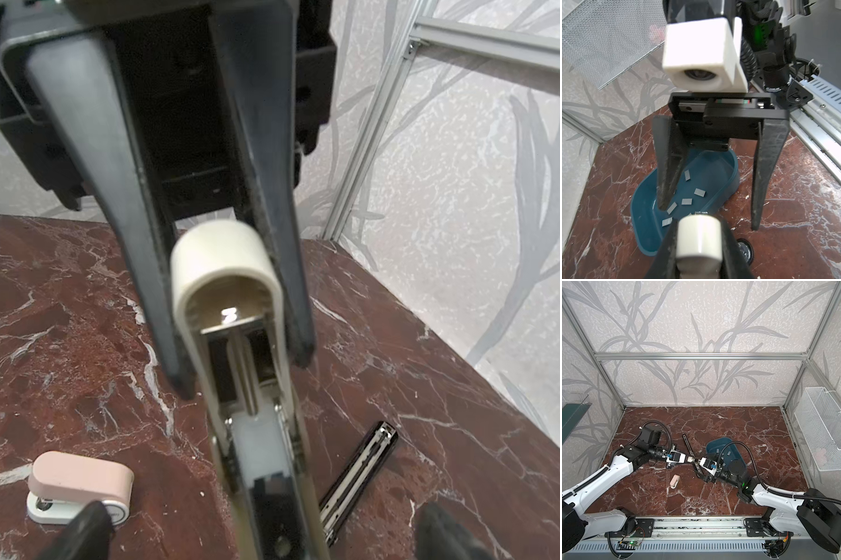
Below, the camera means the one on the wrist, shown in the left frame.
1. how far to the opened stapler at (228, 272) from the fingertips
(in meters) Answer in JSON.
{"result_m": 0.059}
